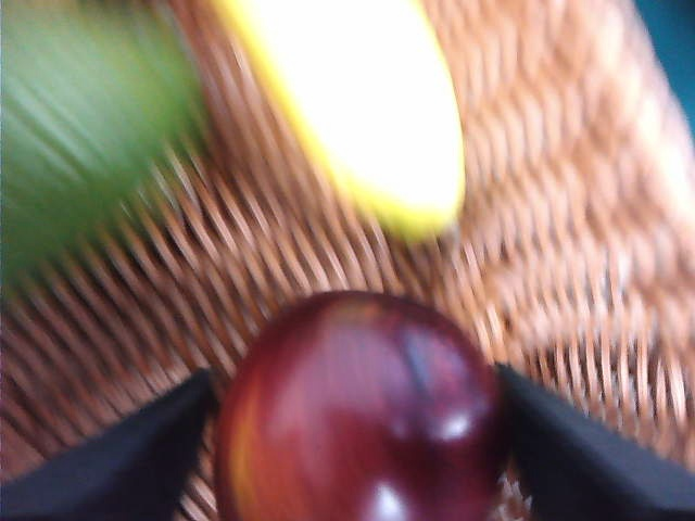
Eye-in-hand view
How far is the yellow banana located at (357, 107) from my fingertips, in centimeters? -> approx. 6.5 centimeters
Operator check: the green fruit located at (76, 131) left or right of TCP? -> left
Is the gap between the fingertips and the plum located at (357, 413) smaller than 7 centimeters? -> yes
